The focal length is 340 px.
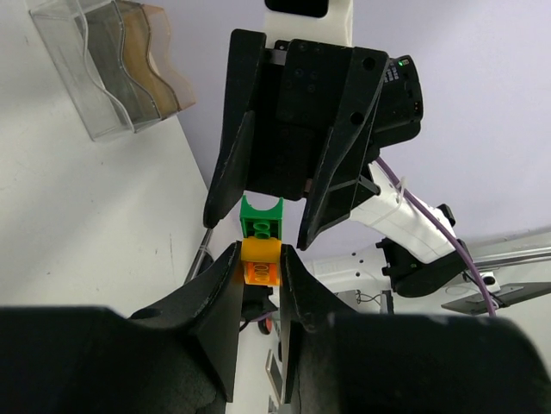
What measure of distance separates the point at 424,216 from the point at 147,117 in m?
0.394

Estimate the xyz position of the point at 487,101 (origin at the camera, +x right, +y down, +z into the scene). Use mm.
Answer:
(430, -217, 671)

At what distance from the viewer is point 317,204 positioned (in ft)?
0.528

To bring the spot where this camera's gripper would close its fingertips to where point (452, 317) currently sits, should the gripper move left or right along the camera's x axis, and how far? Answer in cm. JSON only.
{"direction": "right", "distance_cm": 2.5}

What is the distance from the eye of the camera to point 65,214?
0.366m

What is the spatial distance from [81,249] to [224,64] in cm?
45.2

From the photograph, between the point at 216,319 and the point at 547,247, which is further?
the point at 547,247

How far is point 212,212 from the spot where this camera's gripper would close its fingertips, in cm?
3.0

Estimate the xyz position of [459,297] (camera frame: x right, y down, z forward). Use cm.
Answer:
(51.6, 24.5, 93.2)

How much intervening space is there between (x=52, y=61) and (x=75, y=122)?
0.233ft

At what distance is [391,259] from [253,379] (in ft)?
1.609

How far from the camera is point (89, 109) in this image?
0.429 metres

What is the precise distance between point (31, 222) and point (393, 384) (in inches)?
15.05

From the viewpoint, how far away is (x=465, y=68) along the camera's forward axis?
2.102ft

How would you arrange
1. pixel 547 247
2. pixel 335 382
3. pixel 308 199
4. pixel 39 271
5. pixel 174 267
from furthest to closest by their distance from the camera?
pixel 547 247 → pixel 174 267 → pixel 39 271 → pixel 308 199 → pixel 335 382

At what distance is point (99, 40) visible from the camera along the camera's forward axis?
44.9cm

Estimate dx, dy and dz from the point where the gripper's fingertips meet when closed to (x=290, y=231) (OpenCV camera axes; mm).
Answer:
(48, 40, 727)

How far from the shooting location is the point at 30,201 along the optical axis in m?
0.327

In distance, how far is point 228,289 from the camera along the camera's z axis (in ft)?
0.300

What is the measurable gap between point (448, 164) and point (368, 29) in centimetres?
34.1

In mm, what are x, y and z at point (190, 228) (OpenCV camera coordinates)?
(-162, 38, 654)

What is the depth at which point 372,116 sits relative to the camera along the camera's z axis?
7.73 inches

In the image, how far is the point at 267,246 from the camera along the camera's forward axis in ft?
0.425

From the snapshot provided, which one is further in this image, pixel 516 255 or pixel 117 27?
pixel 516 255

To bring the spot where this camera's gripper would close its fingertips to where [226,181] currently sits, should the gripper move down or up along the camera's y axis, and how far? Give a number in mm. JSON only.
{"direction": "up", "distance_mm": 31}

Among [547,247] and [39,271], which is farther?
[547,247]

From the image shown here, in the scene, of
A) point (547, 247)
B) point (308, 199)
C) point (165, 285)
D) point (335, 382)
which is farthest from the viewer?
point (547, 247)
